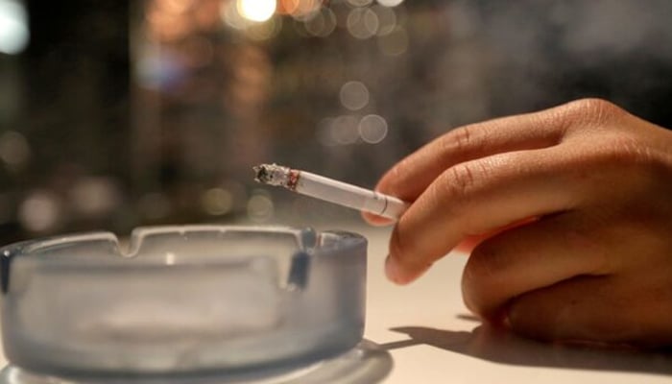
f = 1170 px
In reality, the white cigarette paper located at [330, 189] is 0.3 inches wide.
